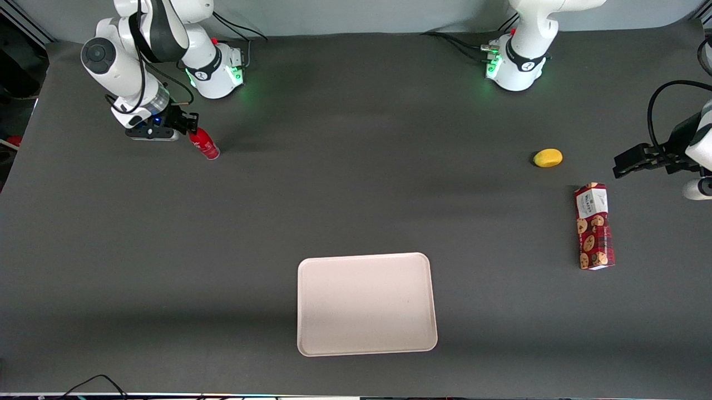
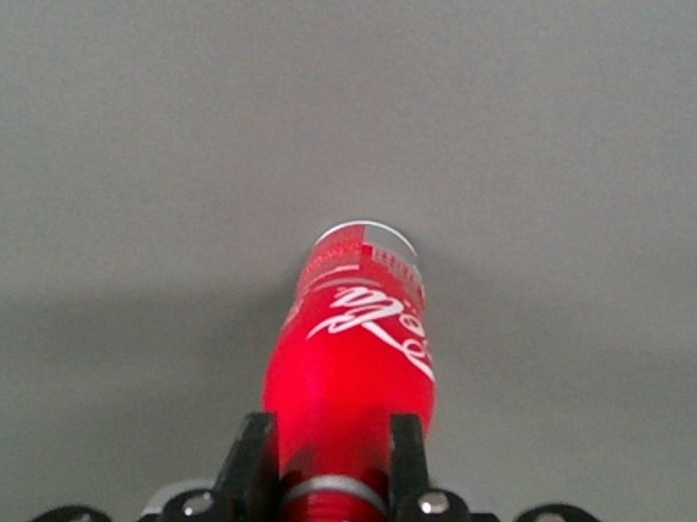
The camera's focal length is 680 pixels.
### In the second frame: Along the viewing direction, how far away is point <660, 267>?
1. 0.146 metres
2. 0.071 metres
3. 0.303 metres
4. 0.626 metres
3

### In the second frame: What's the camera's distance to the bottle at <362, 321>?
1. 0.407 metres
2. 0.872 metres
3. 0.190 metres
3

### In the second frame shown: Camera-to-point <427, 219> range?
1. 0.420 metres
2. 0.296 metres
2

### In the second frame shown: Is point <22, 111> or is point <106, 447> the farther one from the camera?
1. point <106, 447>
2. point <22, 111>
1

